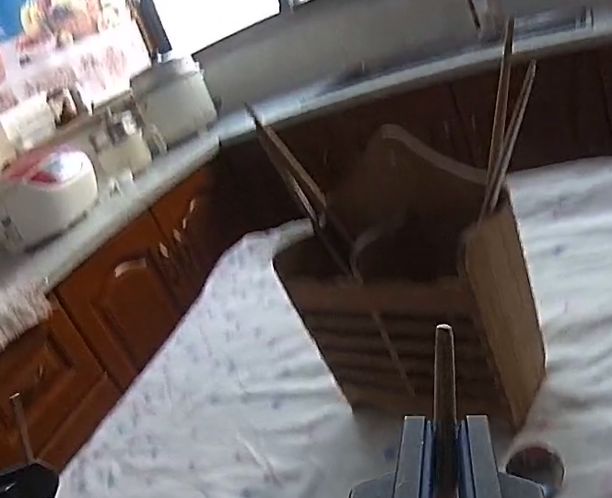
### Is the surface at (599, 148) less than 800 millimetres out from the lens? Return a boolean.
False

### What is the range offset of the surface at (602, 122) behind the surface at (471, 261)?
895 millimetres.

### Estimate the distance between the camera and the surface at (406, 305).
325 millimetres.

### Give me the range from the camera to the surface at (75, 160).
1496 millimetres.

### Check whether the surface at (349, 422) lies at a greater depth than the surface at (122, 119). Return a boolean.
False

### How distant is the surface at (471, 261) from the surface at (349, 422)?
183 millimetres.

